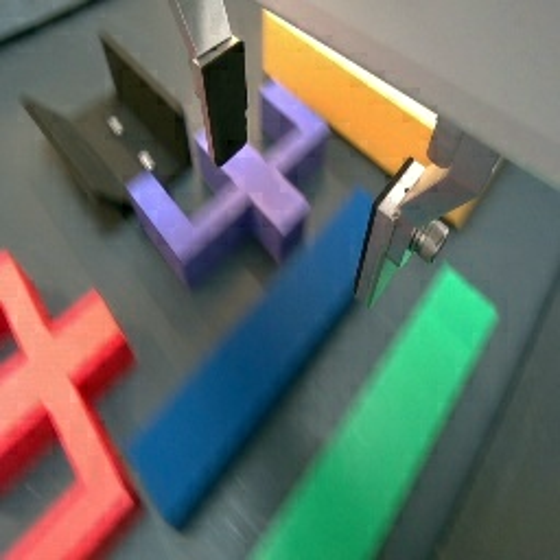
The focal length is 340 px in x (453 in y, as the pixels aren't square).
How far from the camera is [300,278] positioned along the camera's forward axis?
8.55 inches

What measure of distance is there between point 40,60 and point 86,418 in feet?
1.130

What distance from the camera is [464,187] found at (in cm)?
9.3

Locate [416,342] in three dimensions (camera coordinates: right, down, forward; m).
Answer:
(0.085, 0.028, 0.201)

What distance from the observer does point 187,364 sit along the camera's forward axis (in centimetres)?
23.1

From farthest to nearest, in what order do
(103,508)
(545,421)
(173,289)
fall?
(173,289) → (545,421) → (103,508)

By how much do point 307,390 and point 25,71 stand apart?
0.394 metres

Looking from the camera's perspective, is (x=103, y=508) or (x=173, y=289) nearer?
(x=103, y=508)

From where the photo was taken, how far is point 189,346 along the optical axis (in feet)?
0.777

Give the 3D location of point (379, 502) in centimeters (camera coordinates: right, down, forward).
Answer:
(5.1, 8.1, 16.5)

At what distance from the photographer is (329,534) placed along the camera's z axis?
159 millimetres

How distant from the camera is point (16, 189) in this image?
295mm

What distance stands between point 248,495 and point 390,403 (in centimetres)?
9.0

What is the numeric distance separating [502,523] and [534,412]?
0.058 metres

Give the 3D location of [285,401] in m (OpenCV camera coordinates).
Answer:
(0.008, 0.059, 0.221)

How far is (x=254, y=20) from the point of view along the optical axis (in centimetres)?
42.1

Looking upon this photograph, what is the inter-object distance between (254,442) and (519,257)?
238 mm

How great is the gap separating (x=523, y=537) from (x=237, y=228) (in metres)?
0.216

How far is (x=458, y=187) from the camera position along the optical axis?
0.308 ft

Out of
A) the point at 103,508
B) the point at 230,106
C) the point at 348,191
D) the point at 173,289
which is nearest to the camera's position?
the point at 230,106

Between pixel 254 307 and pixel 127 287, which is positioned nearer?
pixel 254 307

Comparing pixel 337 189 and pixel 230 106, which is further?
pixel 337 189

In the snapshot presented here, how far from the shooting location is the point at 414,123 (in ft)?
0.879
